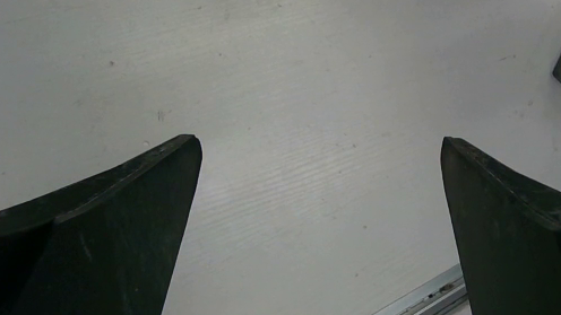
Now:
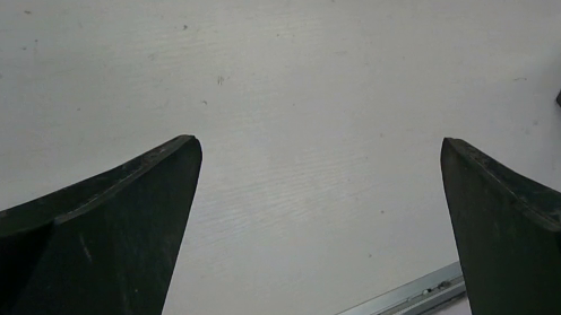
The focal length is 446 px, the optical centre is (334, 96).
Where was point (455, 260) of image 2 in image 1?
[456, 262]
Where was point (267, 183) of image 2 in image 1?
[230, 217]
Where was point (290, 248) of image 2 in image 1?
[265, 282]
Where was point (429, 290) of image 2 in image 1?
[430, 296]
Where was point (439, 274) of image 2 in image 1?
[441, 279]
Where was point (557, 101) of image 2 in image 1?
[553, 74]
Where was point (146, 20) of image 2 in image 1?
[65, 63]
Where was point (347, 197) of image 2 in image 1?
[323, 217]
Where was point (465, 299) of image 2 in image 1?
[466, 303]
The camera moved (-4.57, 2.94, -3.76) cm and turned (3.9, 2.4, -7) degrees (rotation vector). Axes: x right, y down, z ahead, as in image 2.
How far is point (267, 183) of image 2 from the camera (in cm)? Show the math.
In image 1: (230, 217)
Lens distortion: small
With the camera's turn undone = (230, 217) rotated by (-3.9, -2.4, 7) degrees = (191, 236)
Disparity in x = 191 - 267 = -76 px
Pixels from centre = 191 - 334 = -143 px
Depth = (focal length · move right - pixels from centre · move ahead) / disparity = (446 · (-4.57) - (-143) · (-3.76)) / (-76) = (-2038.22 - 537.68) / (-76) = -2575.9 / (-76) = 33.9 cm
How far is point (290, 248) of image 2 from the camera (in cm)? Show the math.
In image 1: (265, 282)
Lens distortion: small
With the camera's turn undone = (265, 282) rotated by (-3.9, -2.4, 7) degrees = (218, 309)
Disparity in x = 218 - 290 = -72 px
Pixels from centre = 218 - 334 = -116 px
Depth = (focal length · move right - pixels from centre · move ahead) / disparity = (446 · (-4.57) - (-116) · (-3.76)) / (-72) = (-2038.22 - 436.16) / (-72) = -2474.38 / (-72) = 34.4 cm
